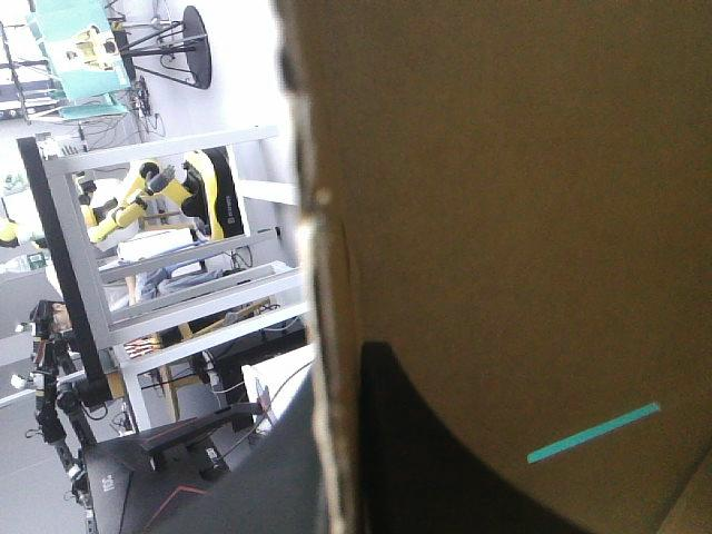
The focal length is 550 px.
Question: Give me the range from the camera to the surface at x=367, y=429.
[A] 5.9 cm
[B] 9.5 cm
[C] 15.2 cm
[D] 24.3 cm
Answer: B

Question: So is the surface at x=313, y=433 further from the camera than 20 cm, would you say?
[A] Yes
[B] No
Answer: B

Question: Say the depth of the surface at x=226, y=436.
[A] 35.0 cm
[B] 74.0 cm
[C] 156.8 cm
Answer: C

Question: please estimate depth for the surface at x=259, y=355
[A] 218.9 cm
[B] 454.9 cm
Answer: A

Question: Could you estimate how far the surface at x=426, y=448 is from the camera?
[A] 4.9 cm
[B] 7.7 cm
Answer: B

